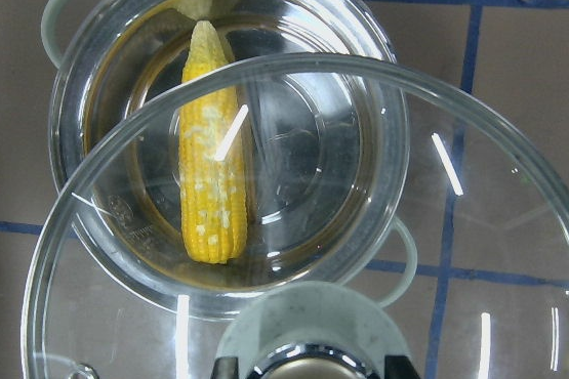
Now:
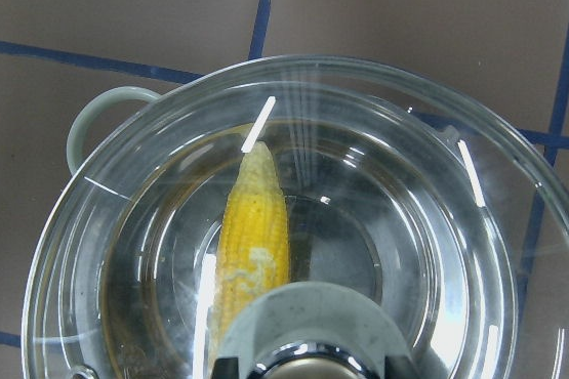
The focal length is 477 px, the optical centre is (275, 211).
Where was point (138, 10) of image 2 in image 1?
out of view
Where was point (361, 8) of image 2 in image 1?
out of view
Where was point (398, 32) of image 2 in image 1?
out of view
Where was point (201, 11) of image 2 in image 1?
out of view
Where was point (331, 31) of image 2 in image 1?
out of view
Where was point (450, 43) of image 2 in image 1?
out of view
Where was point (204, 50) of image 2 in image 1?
out of view
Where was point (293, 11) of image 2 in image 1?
out of view
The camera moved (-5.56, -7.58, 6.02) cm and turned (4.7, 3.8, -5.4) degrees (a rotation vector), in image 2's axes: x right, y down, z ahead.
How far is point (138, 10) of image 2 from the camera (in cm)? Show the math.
Match in image 1: out of view, so can't triangulate
Depth by eye ≈ 38.5 cm
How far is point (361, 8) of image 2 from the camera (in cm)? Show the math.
Match in image 1: out of view, so can't triangulate
Depth by eye ≈ 37.5 cm
